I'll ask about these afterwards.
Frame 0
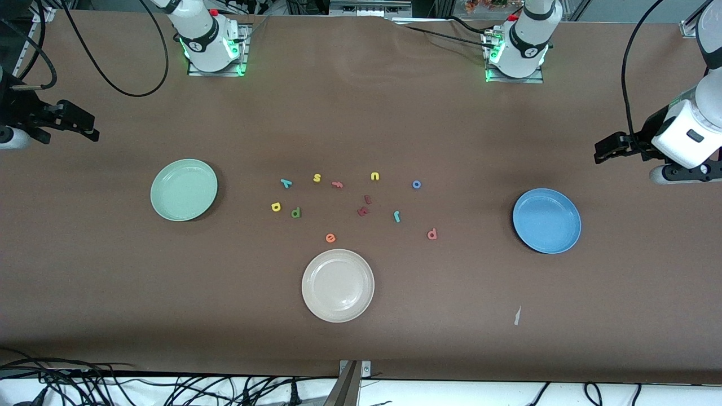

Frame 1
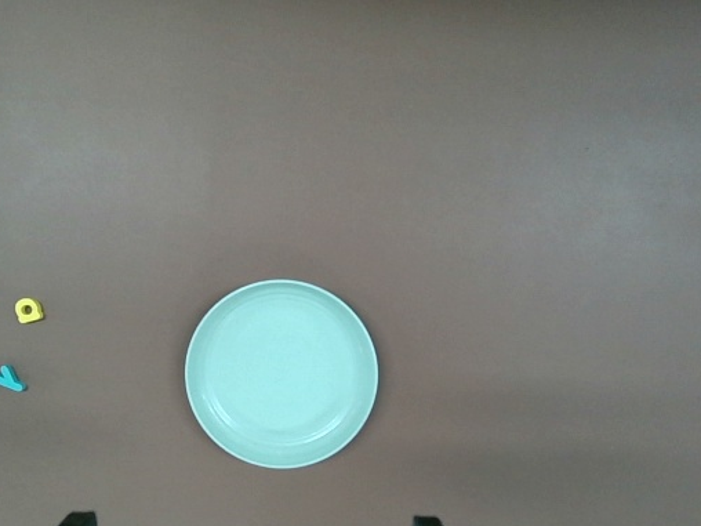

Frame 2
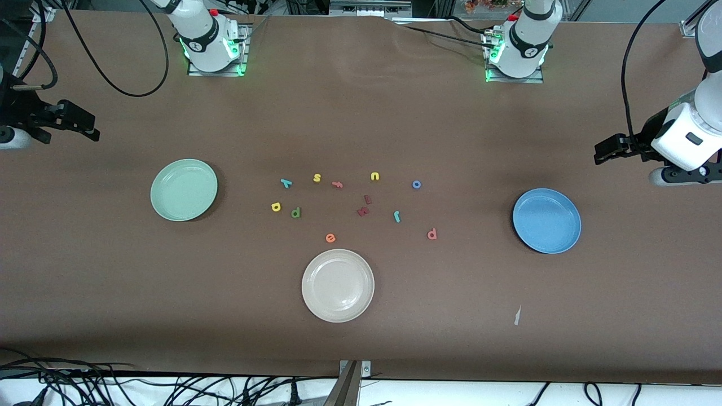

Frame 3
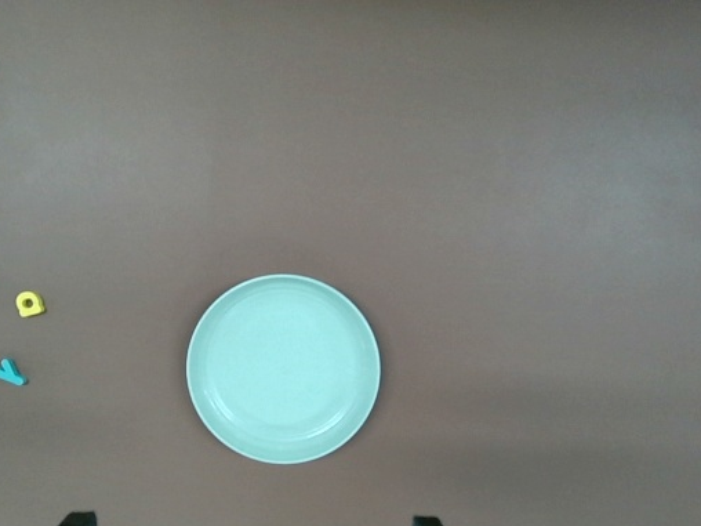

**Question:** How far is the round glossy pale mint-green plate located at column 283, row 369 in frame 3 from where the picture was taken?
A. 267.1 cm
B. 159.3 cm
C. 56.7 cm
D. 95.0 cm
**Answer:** C

